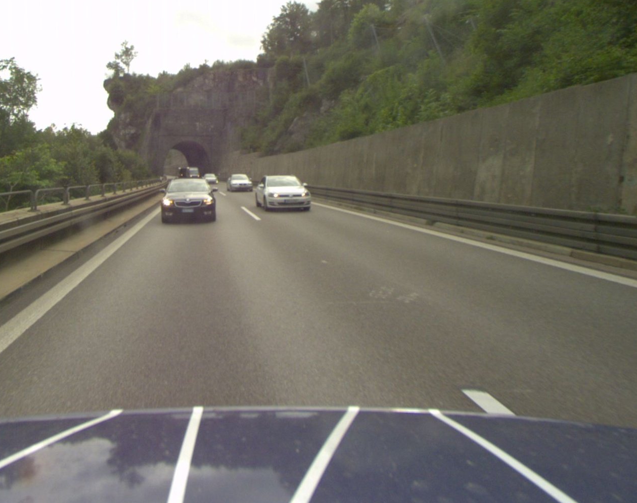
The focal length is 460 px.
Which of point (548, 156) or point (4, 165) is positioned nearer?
point (548, 156)

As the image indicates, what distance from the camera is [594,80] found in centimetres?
1268

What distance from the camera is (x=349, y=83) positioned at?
1688 inches

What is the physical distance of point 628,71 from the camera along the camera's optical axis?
12.1 m

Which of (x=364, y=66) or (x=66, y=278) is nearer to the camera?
(x=66, y=278)

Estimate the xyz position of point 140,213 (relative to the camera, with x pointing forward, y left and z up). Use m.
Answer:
(16.99, 6.98, 1.39)

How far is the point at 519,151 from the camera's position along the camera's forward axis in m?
11.3

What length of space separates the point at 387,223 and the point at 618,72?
6.44 meters

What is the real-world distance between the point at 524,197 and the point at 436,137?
4.50m

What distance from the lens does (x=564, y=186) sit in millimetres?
10085

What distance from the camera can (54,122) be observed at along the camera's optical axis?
5647cm

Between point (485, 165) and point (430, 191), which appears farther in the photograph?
point (430, 191)

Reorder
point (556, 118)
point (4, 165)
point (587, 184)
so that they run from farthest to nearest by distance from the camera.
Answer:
point (4, 165), point (556, 118), point (587, 184)

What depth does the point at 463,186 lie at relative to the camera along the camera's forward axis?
13.3 metres

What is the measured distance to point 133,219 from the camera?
14921mm

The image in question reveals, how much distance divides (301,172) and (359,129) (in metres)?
6.25

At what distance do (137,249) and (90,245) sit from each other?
1029 millimetres

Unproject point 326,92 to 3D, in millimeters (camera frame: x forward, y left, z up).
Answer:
(44520, -516, 15390)

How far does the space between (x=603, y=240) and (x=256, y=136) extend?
71866mm

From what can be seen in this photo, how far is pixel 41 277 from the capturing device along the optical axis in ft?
21.0

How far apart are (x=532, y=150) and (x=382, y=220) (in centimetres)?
562

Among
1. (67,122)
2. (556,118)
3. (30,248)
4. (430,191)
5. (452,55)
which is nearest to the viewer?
(30,248)

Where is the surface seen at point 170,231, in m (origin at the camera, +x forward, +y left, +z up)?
(12.76, 4.30, 0.51)
